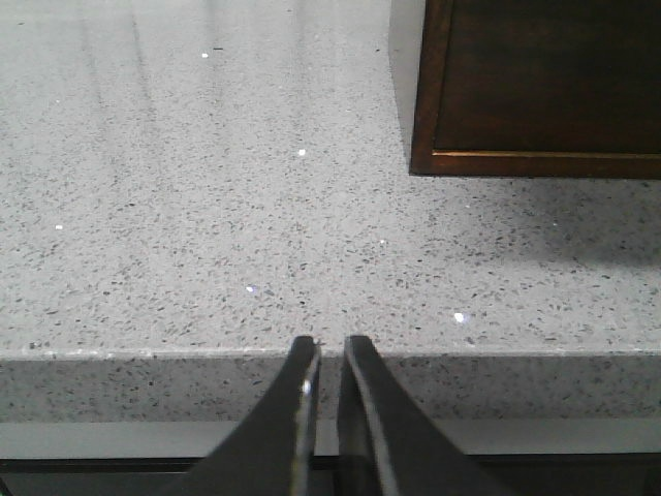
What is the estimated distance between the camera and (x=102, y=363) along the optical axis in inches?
7.26

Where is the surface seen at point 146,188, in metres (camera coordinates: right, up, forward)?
(-0.101, 0.021, 0.279)

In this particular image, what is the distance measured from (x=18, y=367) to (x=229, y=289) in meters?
0.080

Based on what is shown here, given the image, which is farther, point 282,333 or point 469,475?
point 282,333

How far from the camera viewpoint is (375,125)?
0.346 m

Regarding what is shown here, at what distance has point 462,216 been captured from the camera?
0.254 meters

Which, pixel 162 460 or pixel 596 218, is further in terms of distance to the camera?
pixel 596 218

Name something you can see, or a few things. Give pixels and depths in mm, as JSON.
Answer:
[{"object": "drawer", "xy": [546, 82], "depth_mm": 247}]

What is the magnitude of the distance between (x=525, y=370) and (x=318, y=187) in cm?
14.0

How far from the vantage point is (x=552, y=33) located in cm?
23.4

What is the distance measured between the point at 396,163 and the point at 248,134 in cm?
10.2

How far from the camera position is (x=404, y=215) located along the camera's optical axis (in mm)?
256

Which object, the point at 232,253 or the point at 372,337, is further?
the point at 232,253

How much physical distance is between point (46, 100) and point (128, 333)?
27.5 cm

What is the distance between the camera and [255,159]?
30.6cm

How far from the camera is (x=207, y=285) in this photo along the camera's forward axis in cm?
21.5

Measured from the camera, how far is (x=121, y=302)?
8.14 inches

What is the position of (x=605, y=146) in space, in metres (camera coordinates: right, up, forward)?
(0.143, 0.042, 0.267)
